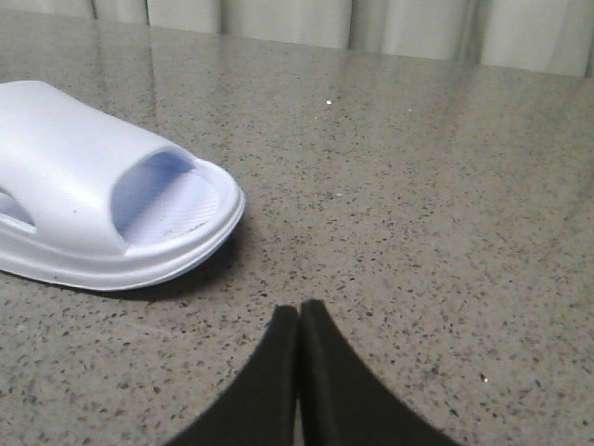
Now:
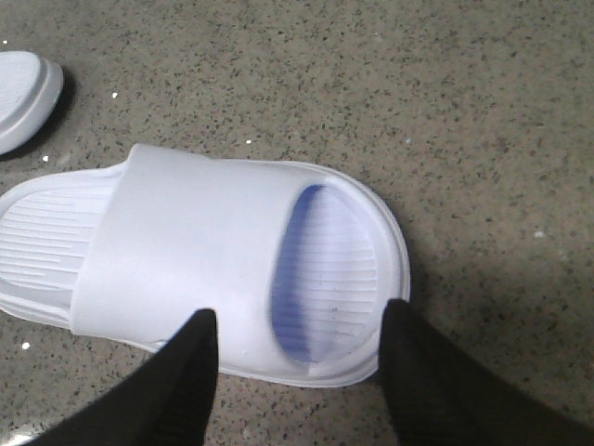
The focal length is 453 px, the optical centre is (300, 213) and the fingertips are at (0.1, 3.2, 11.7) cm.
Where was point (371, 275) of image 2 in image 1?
[210, 211]
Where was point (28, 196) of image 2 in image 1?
out of view
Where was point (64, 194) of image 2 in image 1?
out of view
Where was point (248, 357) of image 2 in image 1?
[75, 216]
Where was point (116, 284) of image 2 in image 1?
out of view
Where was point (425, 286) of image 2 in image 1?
[250, 252]
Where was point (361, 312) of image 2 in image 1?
[192, 225]
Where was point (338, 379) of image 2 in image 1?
[150, 270]
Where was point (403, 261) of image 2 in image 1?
[239, 205]
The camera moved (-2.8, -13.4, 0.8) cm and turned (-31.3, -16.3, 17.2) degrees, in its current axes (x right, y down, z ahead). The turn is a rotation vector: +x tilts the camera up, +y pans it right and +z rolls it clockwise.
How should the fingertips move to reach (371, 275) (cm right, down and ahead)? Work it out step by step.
In image 1: (210, 211)
Lens distortion: small
With the camera's turn undone = (210, 211) rotated by (31.3, 16.3, -17.2) degrees = (300, -48)
Shift in y = -48 − 275 = -323 px
Pixels from centre = -48 − 213 = -261 px
Depth = (focal length × move down − pixels from centre × move ahead) / shift = (453 × (-13.4) − (-261) × 0.8) / (-323) = (-6070.2 − (-208.8)) / (-323) = -5861.4 / (-323) = 18.1 cm
Right of the camera = (x − centre x) × depth / focal length = (371 − 300) × 18.1 / 453 = 2.8 cm
Down from the camera = (y − centre y) × depth / focal length = (275 − 213) × 18.1 / 453 = 2.5 cm
From the fingertips = (right, down, depth) − fingertips = (2.8, 2.5, 18.1) − (0.1, 3.2, 11.7) = (2.7, -0.7, 6.4) cm
Between the fingers? no
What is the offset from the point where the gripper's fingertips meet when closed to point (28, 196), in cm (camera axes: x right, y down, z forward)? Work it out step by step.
In image 1: out of view, so can't triangulate
Depth by eye ≈ 26.6 cm
Right of the camera ≈ -15.8 cm
Down from the camera ≈ -1.0 cm
From the fingertips = (right, down, depth) − fingertips = (-15.8, -1.0, 26.6) − (0.1, 3.2, 11.7) = (-15.9, -4.2, 14.9) cm
Between the fingers? no
